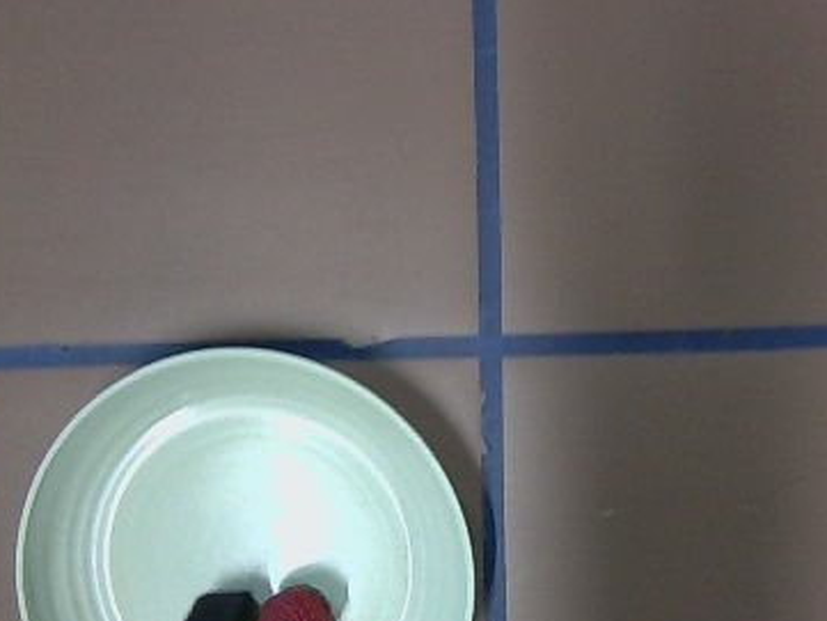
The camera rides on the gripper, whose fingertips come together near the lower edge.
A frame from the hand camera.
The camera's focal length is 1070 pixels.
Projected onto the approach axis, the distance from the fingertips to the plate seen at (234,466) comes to 293 mm.
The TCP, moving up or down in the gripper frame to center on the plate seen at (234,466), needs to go 71 mm down.
